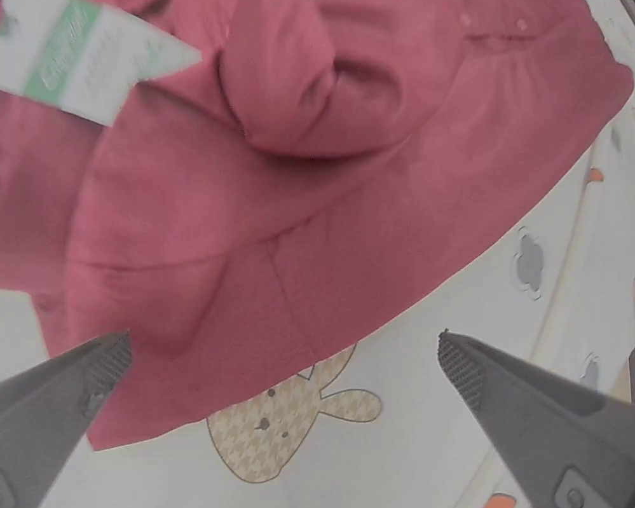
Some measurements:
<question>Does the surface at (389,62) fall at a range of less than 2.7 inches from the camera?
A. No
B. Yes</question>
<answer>A</answer>
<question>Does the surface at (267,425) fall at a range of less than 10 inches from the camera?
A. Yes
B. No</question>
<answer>A</answer>
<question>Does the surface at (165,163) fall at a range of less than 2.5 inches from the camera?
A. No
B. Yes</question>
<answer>A</answer>
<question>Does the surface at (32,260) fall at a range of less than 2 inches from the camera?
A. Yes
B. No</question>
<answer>B</answer>
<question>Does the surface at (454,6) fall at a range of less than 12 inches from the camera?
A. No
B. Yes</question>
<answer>B</answer>
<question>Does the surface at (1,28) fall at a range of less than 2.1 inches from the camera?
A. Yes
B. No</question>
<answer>B</answer>
